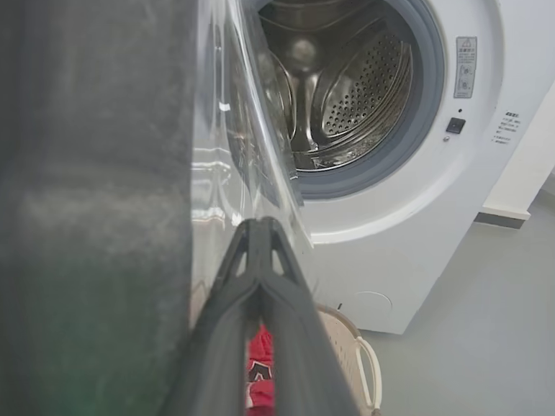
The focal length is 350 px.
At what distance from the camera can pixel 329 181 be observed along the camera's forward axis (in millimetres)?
589

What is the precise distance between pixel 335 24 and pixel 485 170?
0.478m

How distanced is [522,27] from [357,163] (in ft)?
0.921

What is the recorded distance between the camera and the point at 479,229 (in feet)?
4.203

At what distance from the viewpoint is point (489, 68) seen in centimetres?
47.3

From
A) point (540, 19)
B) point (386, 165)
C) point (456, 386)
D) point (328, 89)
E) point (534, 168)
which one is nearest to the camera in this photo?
point (540, 19)

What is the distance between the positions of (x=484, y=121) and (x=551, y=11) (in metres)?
0.153

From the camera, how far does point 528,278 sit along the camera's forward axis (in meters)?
1.083

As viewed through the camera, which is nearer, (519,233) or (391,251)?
(391,251)

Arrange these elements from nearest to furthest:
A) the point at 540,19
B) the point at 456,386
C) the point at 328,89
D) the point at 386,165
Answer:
the point at 540,19
the point at 386,165
the point at 456,386
the point at 328,89

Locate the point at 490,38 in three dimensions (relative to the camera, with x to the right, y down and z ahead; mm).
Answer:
(280, -223, 453)

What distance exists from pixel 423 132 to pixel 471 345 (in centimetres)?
57.3

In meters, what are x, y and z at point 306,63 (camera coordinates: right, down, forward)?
(0.068, -0.347, 0.843)

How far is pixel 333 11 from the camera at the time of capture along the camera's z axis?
76.0cm

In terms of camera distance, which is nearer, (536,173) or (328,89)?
(328,89)

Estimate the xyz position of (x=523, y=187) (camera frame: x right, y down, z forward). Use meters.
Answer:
(0.897, -0.074, 1.267)

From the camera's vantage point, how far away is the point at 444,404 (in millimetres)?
681

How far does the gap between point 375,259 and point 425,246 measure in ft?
0.294

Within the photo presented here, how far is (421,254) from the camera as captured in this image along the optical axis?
2.097 ft

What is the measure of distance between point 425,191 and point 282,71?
1.516 feet

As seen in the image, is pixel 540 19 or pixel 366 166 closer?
pixel 540 19

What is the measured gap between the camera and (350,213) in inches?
23.99

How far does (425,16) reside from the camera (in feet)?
1.454
